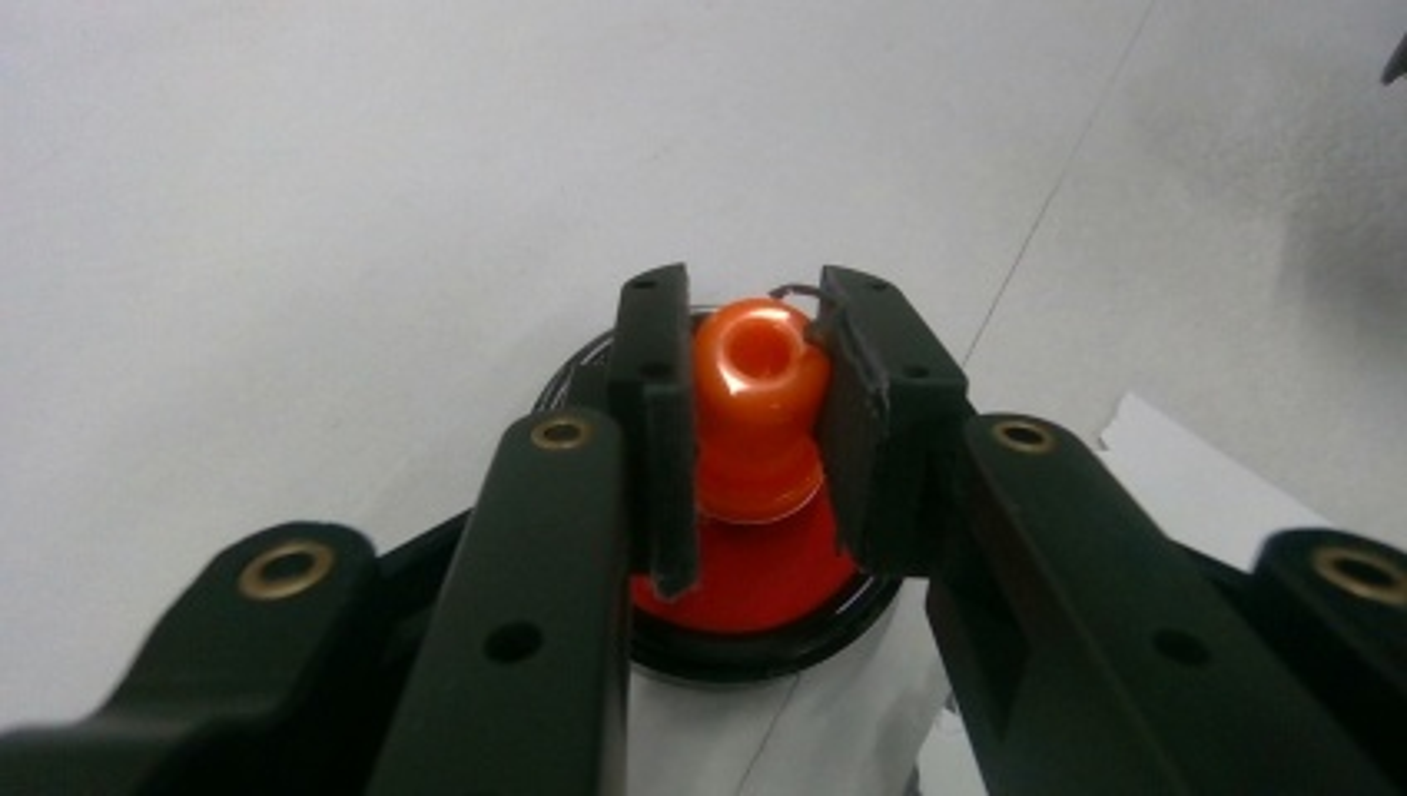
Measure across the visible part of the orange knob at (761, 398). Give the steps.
Physical span ≈ 3.3 cm
Opposite edges: (761, 300), (761, 522)
Apparent span = 522 - 300 = 222 px
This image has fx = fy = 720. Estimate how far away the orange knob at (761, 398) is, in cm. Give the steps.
Depth = focal length · physical span / apparent span = 720 · 3.3 / 222 = 10.7 cm
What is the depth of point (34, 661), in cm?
10.9
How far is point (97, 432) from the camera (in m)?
0.128
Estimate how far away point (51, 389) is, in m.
0.131
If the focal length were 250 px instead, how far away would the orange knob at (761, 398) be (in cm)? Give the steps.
Depth = focal length · physical span / apparent span = 250 · 3.3 / 222 = 3.7 cm
